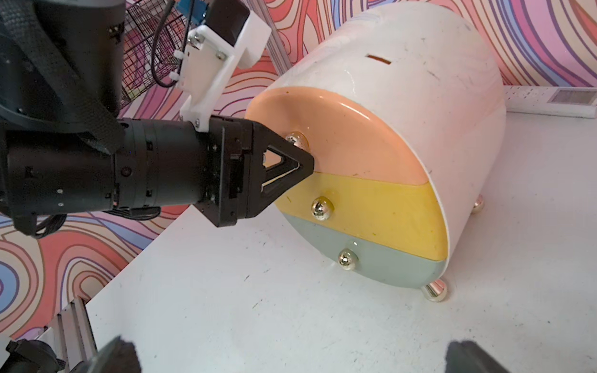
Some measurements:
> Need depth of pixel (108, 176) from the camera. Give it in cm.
19.2 centimeters
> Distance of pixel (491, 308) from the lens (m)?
0.328 meters
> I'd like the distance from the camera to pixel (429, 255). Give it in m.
0.282 meters
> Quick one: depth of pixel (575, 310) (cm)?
29.5 centimeters
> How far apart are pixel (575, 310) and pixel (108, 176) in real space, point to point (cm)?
39.5 centimeters
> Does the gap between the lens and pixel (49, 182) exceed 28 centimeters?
no
